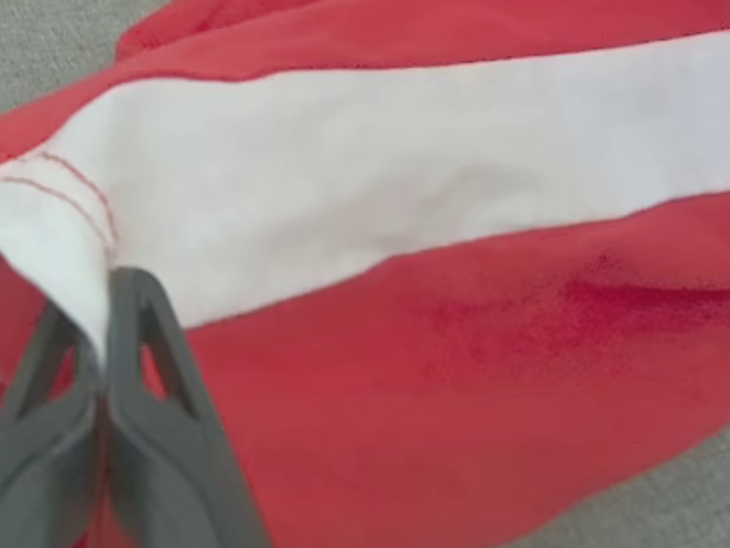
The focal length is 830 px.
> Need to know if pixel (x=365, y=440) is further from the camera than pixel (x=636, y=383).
no
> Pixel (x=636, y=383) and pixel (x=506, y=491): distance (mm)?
43
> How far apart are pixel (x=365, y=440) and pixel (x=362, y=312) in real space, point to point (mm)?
24
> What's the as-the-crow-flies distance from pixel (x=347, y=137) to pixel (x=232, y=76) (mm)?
25
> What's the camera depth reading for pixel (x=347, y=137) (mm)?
163
